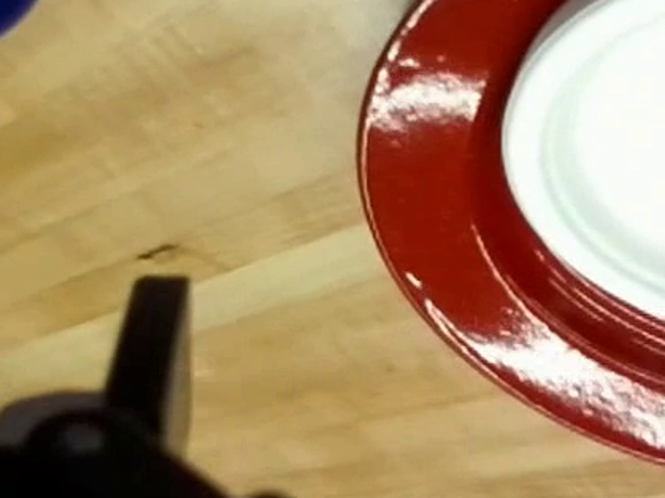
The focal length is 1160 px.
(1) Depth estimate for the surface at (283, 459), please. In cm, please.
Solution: 59.4 cm.
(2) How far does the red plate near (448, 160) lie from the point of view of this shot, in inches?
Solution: 14.2 in.
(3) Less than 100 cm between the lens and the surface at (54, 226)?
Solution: Yes.
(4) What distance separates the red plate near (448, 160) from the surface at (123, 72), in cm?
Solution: 13.1 cm.
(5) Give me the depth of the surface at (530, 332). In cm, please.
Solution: 40.7 cm.
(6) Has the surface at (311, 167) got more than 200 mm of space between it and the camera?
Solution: Yes.
